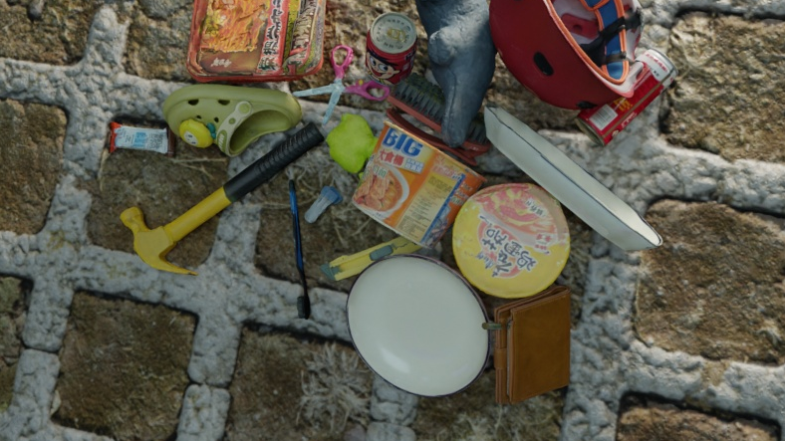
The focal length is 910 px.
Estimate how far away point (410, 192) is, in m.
1.087
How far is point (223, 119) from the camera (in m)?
1.181
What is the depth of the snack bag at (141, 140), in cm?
128.0
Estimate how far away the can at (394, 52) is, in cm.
119.6
